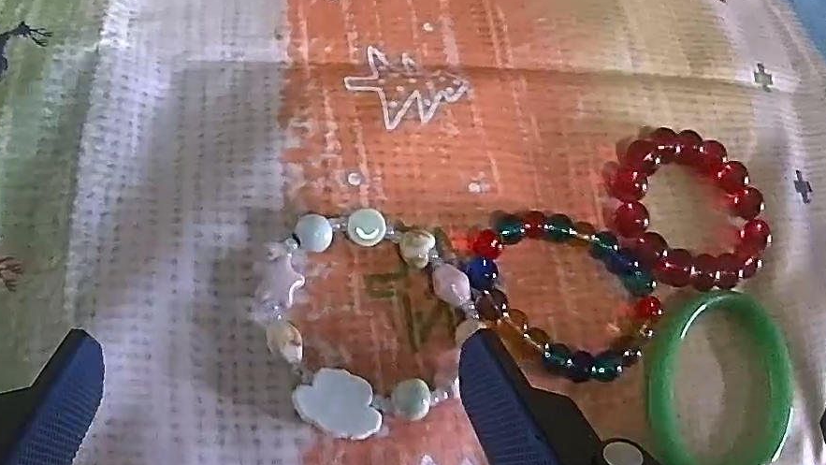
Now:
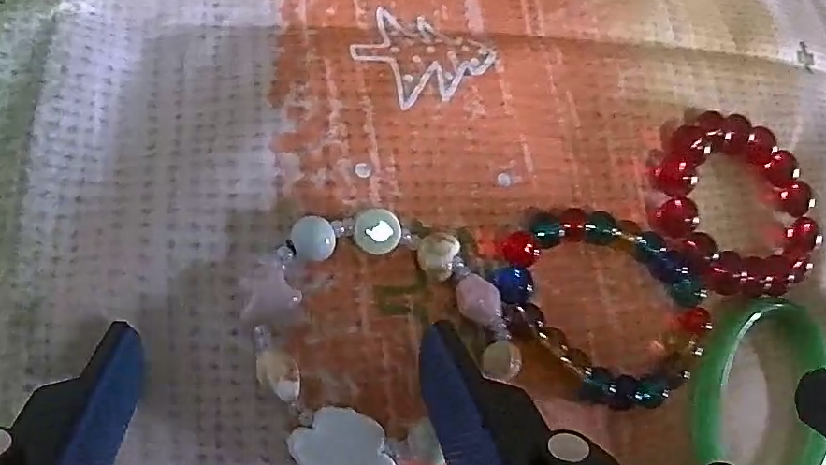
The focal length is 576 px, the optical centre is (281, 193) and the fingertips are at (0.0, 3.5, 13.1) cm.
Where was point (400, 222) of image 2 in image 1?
[386, 221]
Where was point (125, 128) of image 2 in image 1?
[158, 144]
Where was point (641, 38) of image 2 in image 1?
[600, 67]
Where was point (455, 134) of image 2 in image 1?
[431, 150]
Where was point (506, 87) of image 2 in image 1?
[477, 111]
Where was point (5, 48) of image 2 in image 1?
[54, 75]
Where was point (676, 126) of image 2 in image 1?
[631, 142]
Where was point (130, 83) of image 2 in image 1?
[161, 108]
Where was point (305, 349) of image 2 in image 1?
[307, 324]
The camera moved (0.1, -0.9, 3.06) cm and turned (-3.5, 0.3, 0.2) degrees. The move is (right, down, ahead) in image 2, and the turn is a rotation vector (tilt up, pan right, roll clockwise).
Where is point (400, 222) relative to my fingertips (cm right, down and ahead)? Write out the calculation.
In image 1: (386, 221)
Lens distortion: small
Corrected for the turn = (386, 221) rotated by (3.5, -0.3, -0.2) degrees = (383, 185)
Shift in y = 185 - 222 = -37 px
Pixels from centre = 185 - 193 = -8 px
Depth = (focal length × move down - pixels from centre × move ahead) / shift = (576 × (-0.9) - (-8) × 3.06) / (-37) = (-518.4 - (-24.48)) / (-37) = -493.92 / (-37) = 13.3 cm
Right of the camera = (x - centre x) × depth / focal length = (400 - 281) × 13.3 / 576 = 2.7 cm
Down from the camera = (y - centre y) × depth / focal length = (222 - 193) × 13.3 / 576 = 0.7 cm
Offset = (right, down, depth) - fingertips = (2.7, 0.7, 13.3) - (0.0, 3.5, 13.1) = (2.7, -2.8, 0.2) cm
Would the fingertips close on that exact spot? no
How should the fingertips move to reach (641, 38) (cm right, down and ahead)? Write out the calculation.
In image 1: (600, 67)
Lens distortion: too large to triangulate
Depth ≈ 16.5 cm
Right of the camera ≈ 12.4 cm
Down from the camera ≈ -5.3 cm
Offset = (right, down, depth) - fingertips = (12.4, -5.3, 16.5) - (0.0, 3.5, 13.1) = (12.4, -8.8, 3.4) cm
Would the fingertips close on that exact spot? no
